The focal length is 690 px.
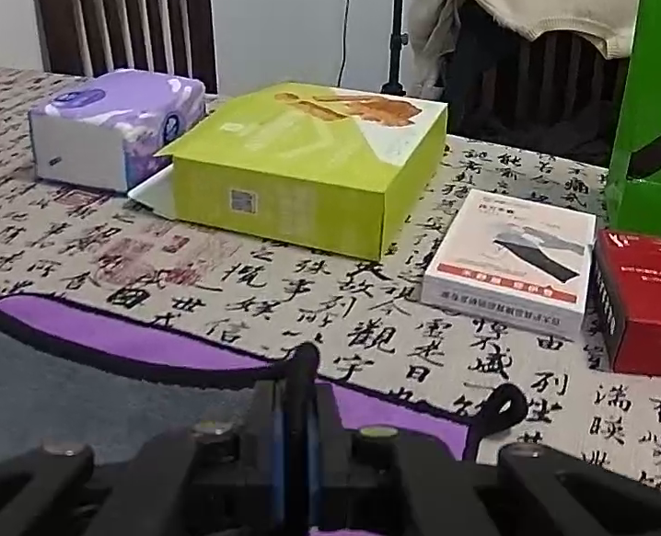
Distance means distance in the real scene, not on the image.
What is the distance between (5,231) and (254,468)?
1.439 feet

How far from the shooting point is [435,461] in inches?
3.42

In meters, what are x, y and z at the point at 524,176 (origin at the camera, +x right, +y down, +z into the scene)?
(0.173, -0.081, 0.590)

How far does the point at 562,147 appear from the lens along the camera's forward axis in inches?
50.34

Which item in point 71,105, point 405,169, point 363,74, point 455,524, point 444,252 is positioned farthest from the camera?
point 363,74

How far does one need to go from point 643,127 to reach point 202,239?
326 millimetres

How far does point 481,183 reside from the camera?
1.871ft

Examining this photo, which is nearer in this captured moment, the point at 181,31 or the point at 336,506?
the point at 336,506

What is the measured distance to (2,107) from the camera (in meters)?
0.719

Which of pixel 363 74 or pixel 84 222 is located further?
pixel 363 74

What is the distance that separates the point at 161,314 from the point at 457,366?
0.554ft

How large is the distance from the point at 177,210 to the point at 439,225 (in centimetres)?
19.1

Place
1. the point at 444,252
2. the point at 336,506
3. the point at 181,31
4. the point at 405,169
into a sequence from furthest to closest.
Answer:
the point at 181,31 → the point at 405,169 → the point at 444,252 → the point at 336,506

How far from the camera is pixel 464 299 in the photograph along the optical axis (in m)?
0.395

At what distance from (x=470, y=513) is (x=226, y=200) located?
406 millimetres

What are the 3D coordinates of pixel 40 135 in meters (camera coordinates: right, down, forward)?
(-0.233, -0.106, 0.511)

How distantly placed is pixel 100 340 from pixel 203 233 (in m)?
0.139

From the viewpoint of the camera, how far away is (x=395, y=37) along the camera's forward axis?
174.9 centimetres

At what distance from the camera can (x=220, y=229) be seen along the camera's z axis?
478mm

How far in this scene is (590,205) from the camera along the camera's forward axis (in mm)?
542

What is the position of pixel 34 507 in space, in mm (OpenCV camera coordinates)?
(-33, 28, 69)

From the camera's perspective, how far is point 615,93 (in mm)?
1238

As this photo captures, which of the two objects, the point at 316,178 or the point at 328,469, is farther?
the point at 316,178
